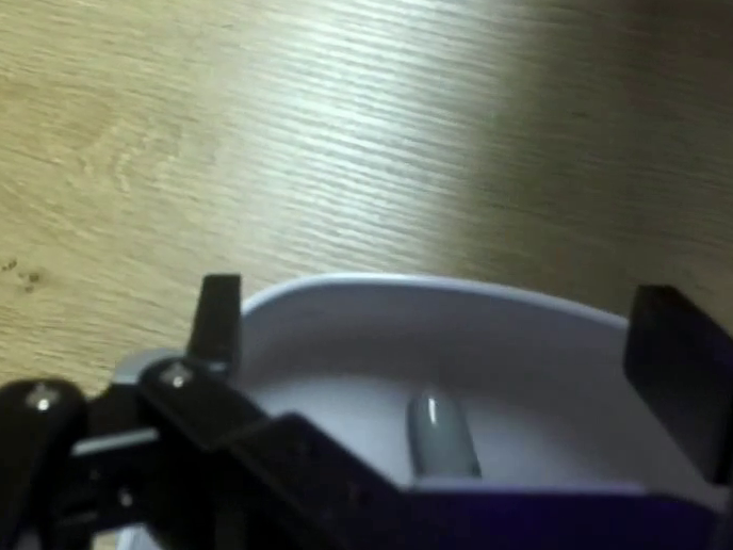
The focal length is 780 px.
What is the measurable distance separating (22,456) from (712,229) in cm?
27.0

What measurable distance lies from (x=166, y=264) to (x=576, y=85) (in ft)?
0.560

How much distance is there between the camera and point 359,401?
266mm

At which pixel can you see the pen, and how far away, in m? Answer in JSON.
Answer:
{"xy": [441, 436], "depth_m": 0.261}

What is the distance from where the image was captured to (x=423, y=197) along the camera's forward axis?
29.3 centimetres

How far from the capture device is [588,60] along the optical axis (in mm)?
312

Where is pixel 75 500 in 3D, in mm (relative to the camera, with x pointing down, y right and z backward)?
(32, -42, -110)

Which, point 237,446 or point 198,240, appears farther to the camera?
point 198,240

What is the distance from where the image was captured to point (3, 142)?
284 mm

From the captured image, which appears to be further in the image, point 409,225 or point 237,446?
point 409,225

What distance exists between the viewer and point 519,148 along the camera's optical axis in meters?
0.301

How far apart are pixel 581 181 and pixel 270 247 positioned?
118mm

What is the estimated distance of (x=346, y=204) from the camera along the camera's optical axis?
290 mm

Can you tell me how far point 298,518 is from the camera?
3.32 inches

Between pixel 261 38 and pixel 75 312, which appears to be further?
pixel 261 38

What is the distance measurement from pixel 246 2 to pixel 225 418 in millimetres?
239

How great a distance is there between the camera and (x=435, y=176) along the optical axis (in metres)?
0.296

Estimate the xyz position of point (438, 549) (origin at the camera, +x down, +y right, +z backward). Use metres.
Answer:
(0.026, 0.007, -0.078)
